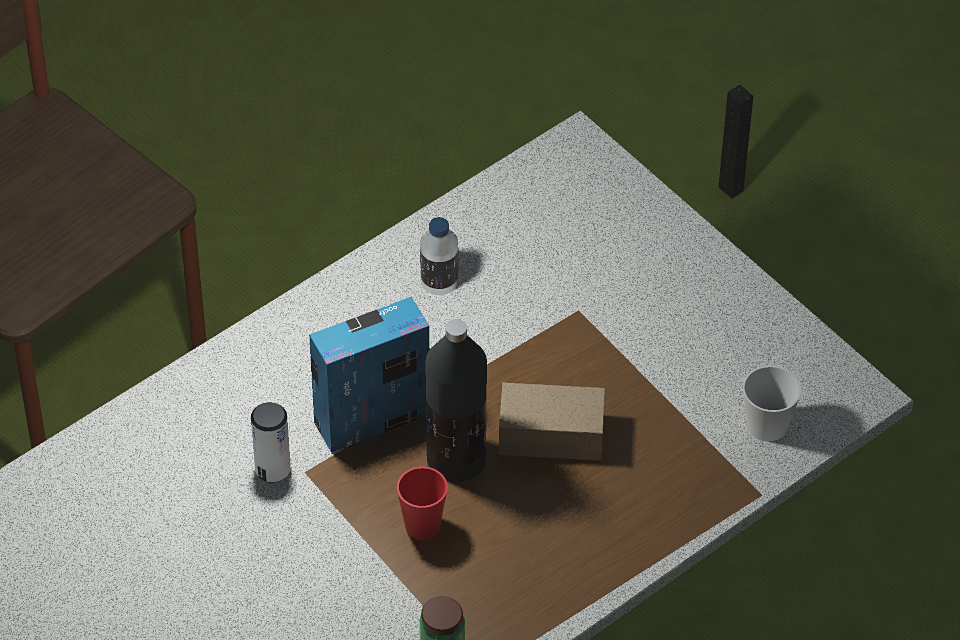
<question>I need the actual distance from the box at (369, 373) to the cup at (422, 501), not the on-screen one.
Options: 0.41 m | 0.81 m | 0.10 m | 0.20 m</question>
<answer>0.20 m</answer>
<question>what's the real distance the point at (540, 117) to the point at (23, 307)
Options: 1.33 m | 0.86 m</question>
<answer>1.33 m</answer>
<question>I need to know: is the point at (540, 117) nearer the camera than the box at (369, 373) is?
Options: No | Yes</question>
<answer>No</answer>
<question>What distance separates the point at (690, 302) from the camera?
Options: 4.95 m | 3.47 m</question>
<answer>4.95 m</answer>
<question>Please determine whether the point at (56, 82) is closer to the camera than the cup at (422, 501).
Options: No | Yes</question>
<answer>No</answer>
